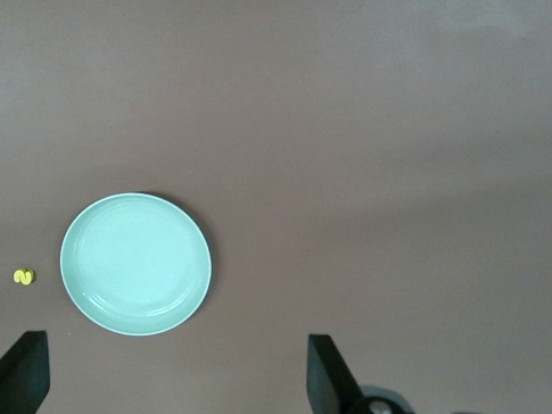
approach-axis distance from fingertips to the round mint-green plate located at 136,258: 422 millimetres
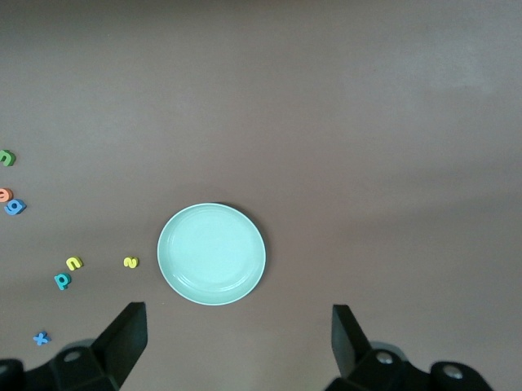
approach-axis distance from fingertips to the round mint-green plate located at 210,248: 421 millimetres
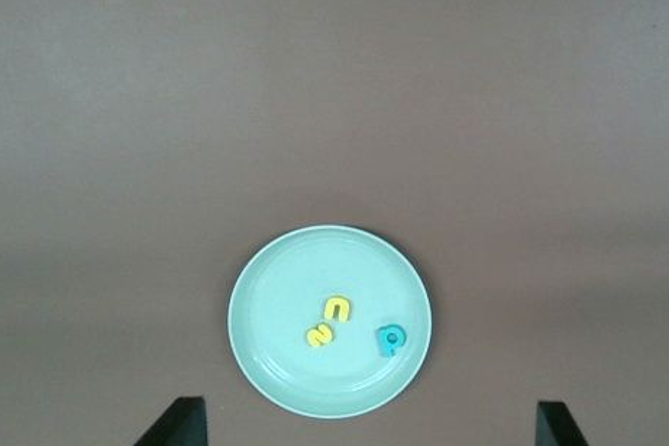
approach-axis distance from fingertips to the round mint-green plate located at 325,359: 395 millimetres
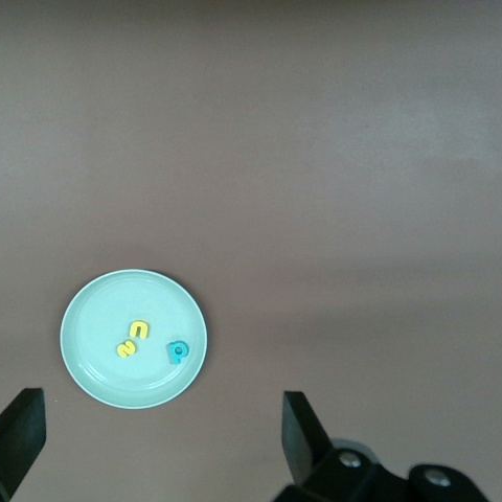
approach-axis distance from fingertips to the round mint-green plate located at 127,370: 394 millimetres
